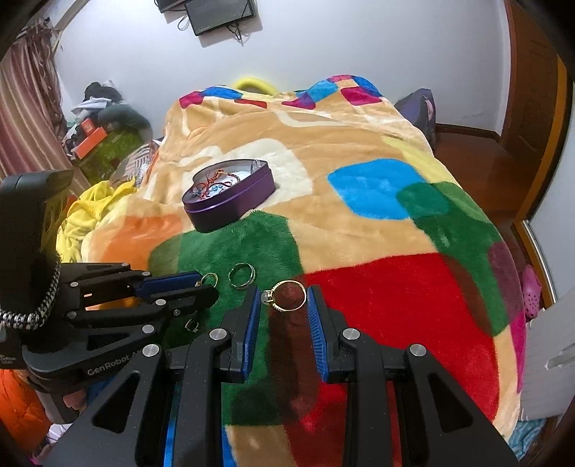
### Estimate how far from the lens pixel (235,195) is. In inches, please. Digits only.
8.2

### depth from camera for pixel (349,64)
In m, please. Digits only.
1.039

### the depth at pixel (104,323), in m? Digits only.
0.086

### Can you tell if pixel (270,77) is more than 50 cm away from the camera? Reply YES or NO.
YES

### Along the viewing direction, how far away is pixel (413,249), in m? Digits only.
0.140

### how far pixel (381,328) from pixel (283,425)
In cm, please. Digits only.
8.2

